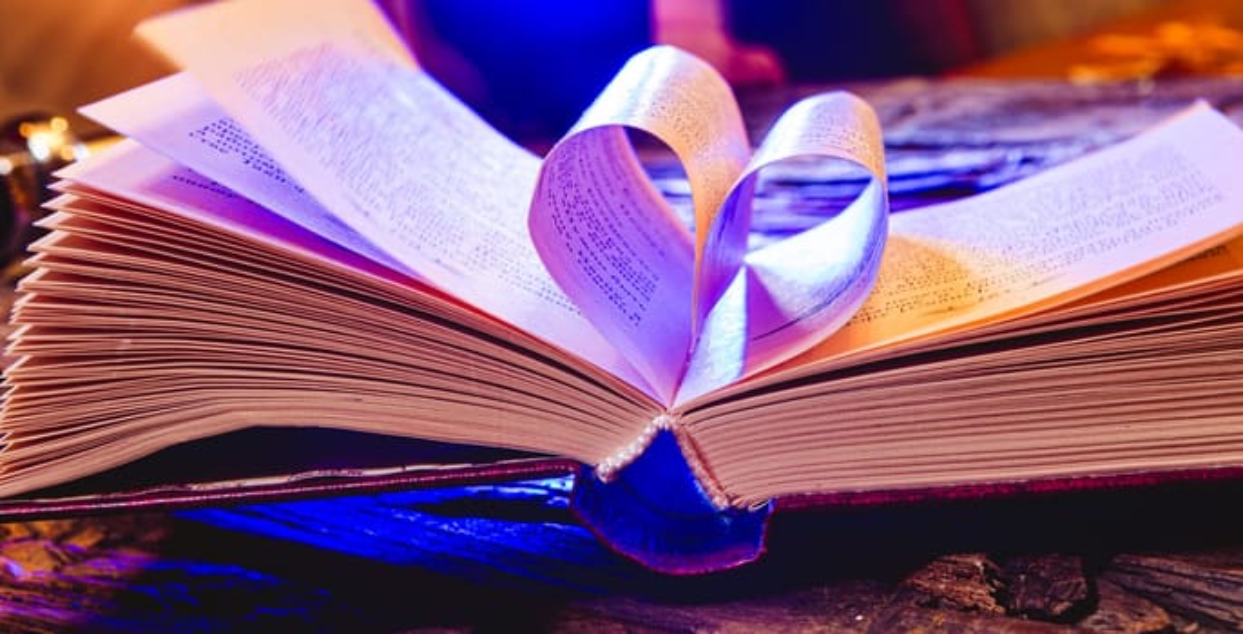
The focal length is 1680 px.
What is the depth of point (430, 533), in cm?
35.3
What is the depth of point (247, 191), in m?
0.325
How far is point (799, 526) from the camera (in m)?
0.340
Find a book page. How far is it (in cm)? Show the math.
Pixel: (270, 227)
Endpoints: (80, 162), (640, 379)
Span in pixels = √((640 − 80)² + (379 − 162)²) = 601 px
Physical span ≈ 11.7 cm
Distance = focal length × physical span ÷ span in pixels = 1680 × 11.7 ÷ 601 = 32.7 cm
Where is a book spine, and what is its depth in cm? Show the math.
Pixel: (667, 511)
Endpoints: (577, 477), (763, 549)
Span in pixels = √((763 − 577)² + (549 − 477)²) = 199 px
Physical span ≈ 4.0 cm
Distance = focal length × physical span ÷ span in pixels = 1680 × 4.0 ÷ 199 = 33.8 cm
